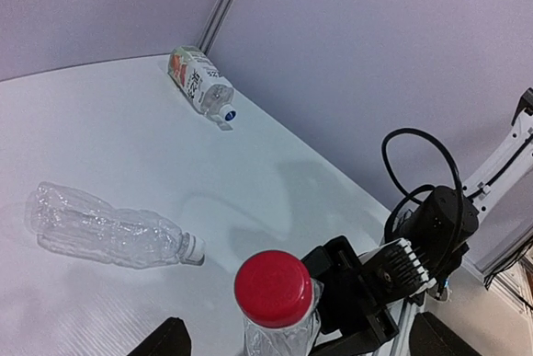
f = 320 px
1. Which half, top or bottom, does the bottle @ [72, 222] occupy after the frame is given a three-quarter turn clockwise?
bottom
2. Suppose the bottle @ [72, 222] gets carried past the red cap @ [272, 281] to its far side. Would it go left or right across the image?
right
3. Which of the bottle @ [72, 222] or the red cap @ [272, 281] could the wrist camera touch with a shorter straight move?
the red cap
